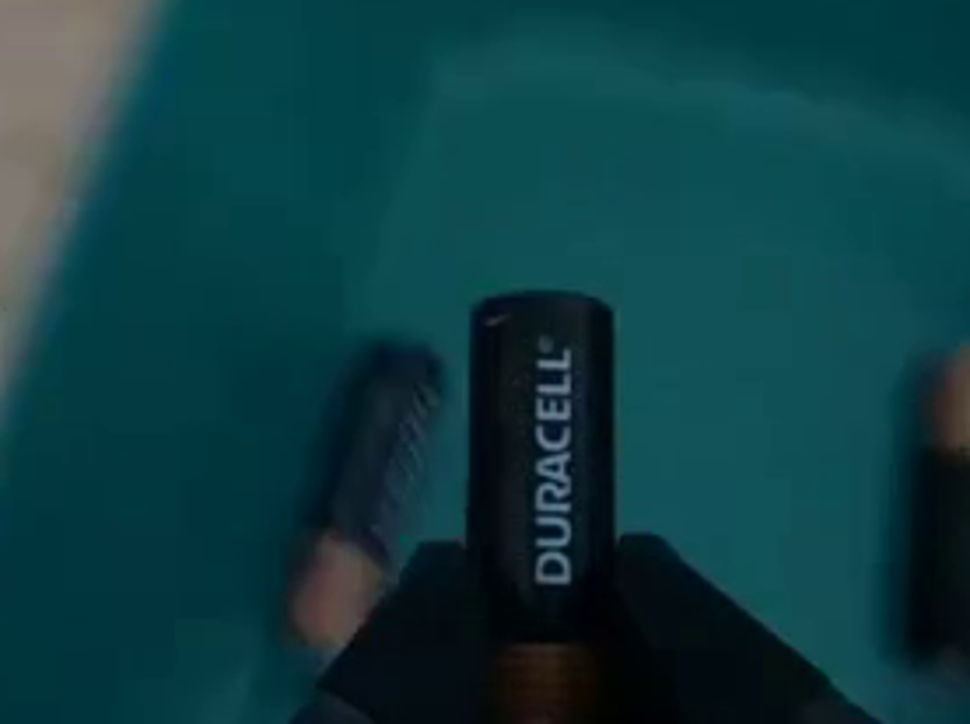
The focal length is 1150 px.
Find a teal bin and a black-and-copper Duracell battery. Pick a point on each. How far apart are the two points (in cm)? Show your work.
Teal bin: at (870, 54), depth ~ 18.5 cm
Black-and-copper Duracell battery: at (544, 334), depth ~ 10.1 cm
Gap in the image plane ~ 8.0 cm
Depth gap = 18.5 - 10.1 = 8.4 cm
Distance = sqrt(gap in the image plane**2 + depth gap**2) = sqrt(8.0**2 + 8.4**2) = 11.6 cm
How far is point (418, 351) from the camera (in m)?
0.189
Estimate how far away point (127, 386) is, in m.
0.136
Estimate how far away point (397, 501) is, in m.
0.182
